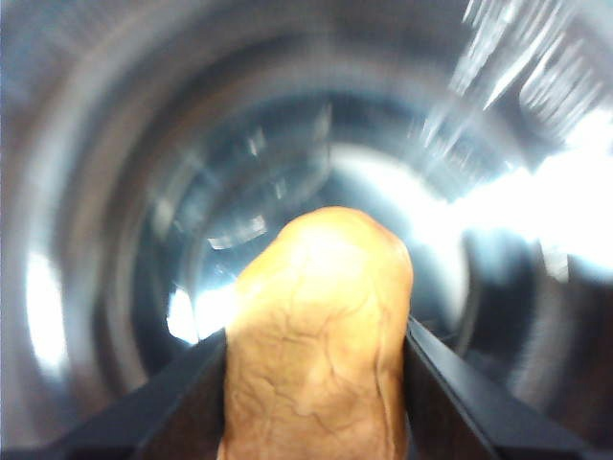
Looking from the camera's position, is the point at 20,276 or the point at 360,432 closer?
the point at 360,432

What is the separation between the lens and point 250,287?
0.100 meters

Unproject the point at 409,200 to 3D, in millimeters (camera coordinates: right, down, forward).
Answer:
(43, -13, 199)

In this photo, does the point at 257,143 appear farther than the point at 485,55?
Yes

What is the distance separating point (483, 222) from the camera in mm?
183

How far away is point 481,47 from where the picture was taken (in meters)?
0.141

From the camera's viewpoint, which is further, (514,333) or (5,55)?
(514,333)

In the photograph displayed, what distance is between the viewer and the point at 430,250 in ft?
0.644

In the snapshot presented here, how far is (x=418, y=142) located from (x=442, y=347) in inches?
4.52

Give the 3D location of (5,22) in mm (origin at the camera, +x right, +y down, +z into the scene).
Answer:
(-84, -56, 117)

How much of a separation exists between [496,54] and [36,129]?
15.1cm

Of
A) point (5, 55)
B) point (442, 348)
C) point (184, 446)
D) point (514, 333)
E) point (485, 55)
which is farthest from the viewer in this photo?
point (514, 333)

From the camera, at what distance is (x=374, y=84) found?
17.4 cm

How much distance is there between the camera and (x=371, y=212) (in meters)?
0.203

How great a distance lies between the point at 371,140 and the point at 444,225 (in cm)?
5.1

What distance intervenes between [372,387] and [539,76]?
10.7 centimetres

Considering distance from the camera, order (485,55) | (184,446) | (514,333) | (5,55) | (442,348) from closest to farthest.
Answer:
(184,446) < (442,348) < (5,55) < (485,55) < (514,333)

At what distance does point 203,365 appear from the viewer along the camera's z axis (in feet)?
0.283

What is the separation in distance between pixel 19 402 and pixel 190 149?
4.33 inches

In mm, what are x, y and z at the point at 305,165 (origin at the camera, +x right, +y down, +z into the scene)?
(-5, -30, 206)

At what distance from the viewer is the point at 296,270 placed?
3.83 inches

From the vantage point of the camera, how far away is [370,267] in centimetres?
9.6
